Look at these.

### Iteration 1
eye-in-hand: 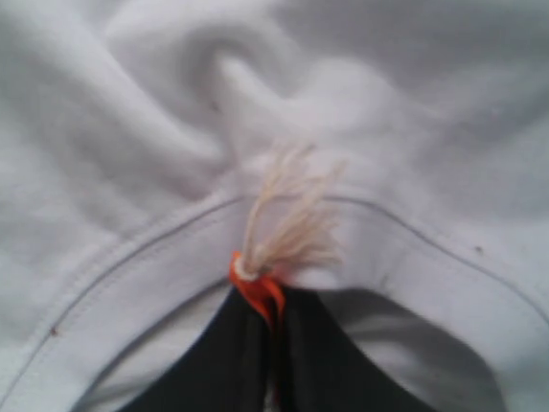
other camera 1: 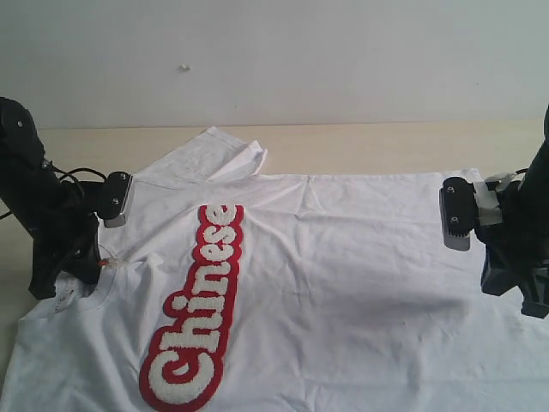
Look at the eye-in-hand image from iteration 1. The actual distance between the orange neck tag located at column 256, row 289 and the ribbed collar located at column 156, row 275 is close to 2.8 centimetres.

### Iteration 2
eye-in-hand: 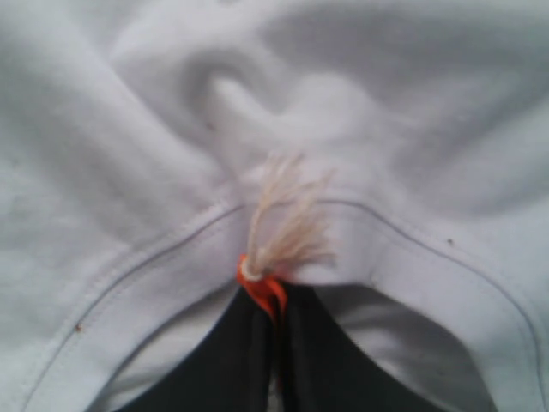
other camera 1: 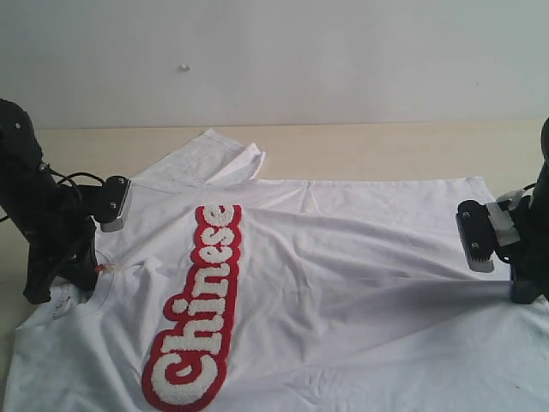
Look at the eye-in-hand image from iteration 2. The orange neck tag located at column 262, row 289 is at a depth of 10.1 centimetres.
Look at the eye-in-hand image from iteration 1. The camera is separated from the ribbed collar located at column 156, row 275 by 11.6 centimetres.
